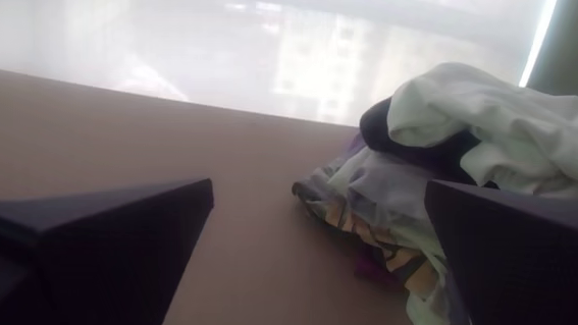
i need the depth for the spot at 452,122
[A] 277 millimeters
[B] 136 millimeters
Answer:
[A]
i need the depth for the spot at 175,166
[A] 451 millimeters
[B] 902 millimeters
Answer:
[A]
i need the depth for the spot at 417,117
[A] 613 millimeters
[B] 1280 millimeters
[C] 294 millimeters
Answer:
[C]
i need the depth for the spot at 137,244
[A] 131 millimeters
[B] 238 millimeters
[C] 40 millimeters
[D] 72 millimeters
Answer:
[D]
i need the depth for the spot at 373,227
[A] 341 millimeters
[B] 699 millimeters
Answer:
[A]
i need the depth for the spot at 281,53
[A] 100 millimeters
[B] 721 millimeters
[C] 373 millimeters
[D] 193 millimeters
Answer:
[B]
